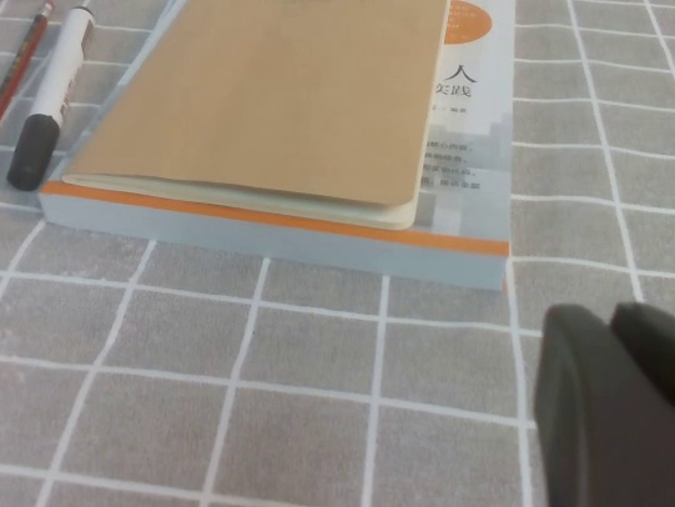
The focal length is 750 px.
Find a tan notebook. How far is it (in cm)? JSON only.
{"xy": [286, 85], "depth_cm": 34.1}
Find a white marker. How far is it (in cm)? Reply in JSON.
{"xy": [36, 145], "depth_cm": 33.8}
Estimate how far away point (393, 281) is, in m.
0.291
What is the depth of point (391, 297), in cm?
28.4
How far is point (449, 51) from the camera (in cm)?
38.5
